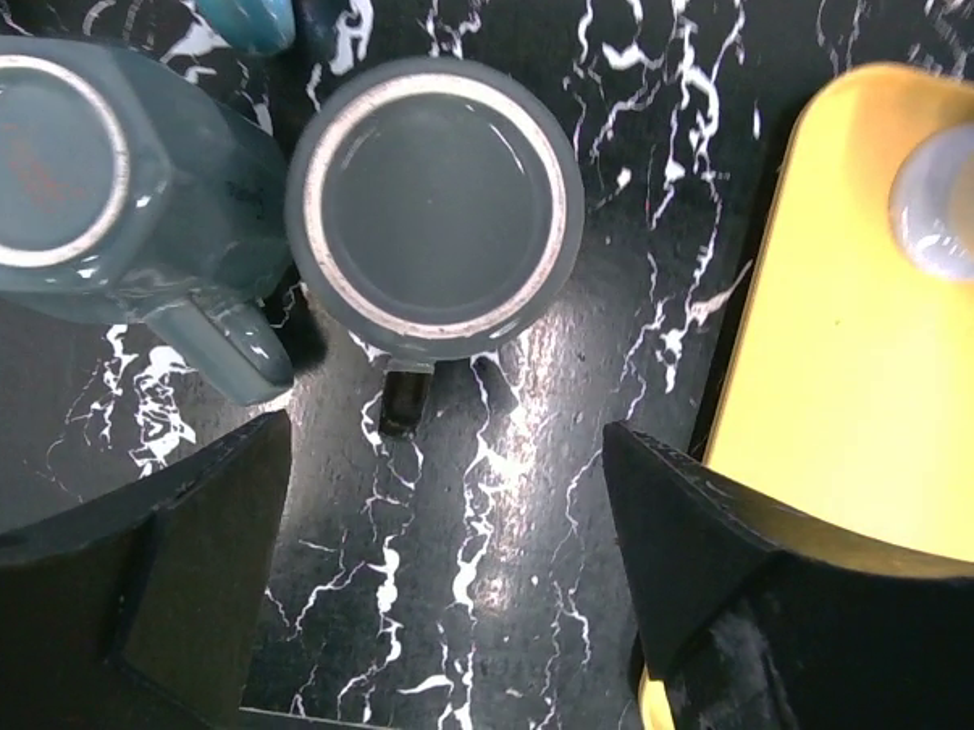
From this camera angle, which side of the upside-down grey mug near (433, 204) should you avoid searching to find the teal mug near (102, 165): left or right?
right
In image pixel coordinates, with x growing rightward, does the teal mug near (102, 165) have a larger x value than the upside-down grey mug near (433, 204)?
no
